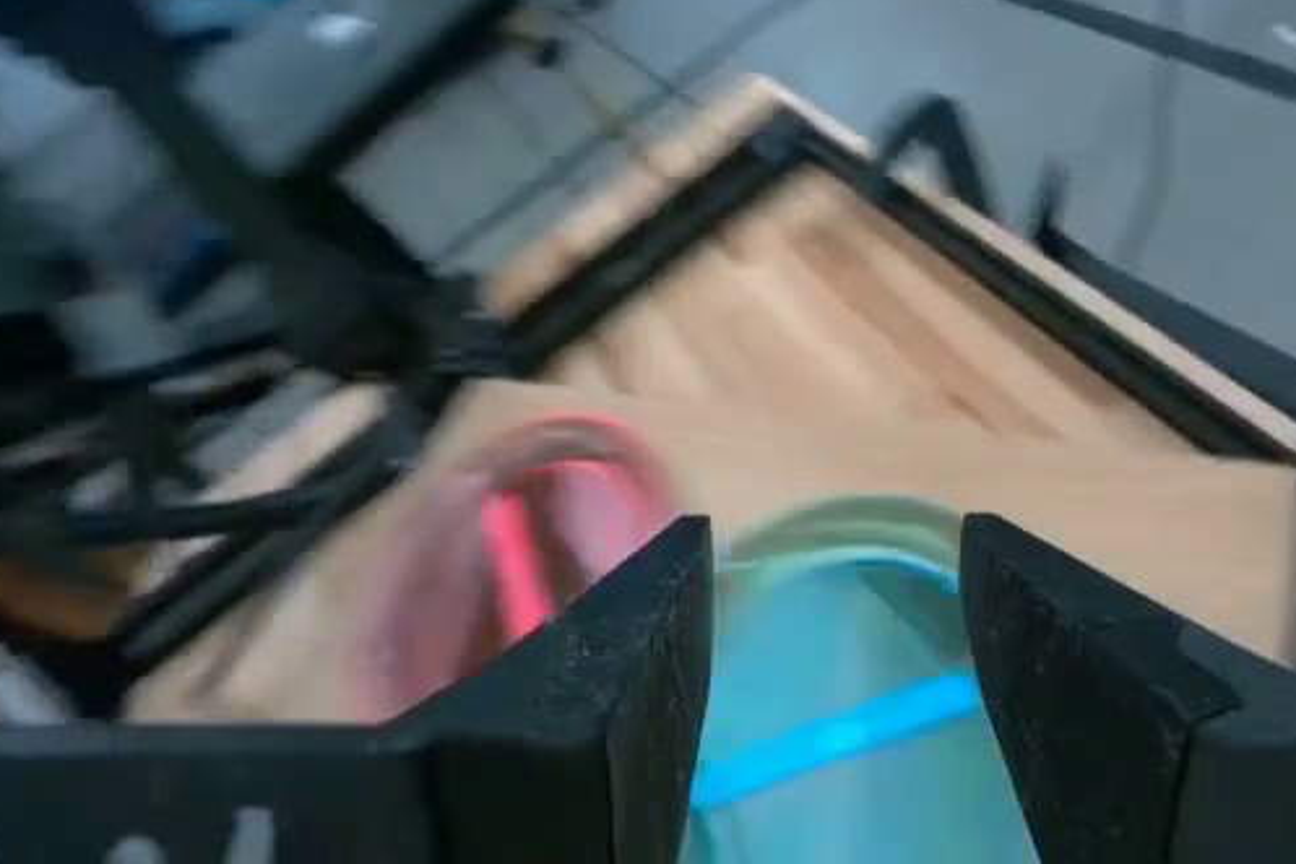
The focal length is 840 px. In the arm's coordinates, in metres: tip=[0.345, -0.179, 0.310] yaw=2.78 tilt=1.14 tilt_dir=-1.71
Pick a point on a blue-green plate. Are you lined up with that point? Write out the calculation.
Blue-green plate: at (839, 683)
Spot straight below the gripper: (1075, 853)
Offset right in the image ≈ -0.063 m
Offset up in the image ≈ 0.056 m
Image right, in the arm's axes = (cos(yaw), sin(yaw)) = (cos(2.78), sin(2.78)) = (-0.935, 0.354)
Image up, in the arm's axes = (-sin(yaw), cos(yaw)) = (-0.354, -0.935)
Move = offset right * image right + offset up * image up = -0.063 * (-0.935, 0.354) + 0.056 * (-0.354, -0.935) = (0.039, -0.075) m
New position = tip + move = (0.345, -0.179) + (0.039, -0.075) = (0.384, -0.254) m
Length of the move = sqrt(0.039^2 + (-0.075)^2) = 0.085 m
Lined up (within 0.02 m)? 0.085 >= 0.02, so no
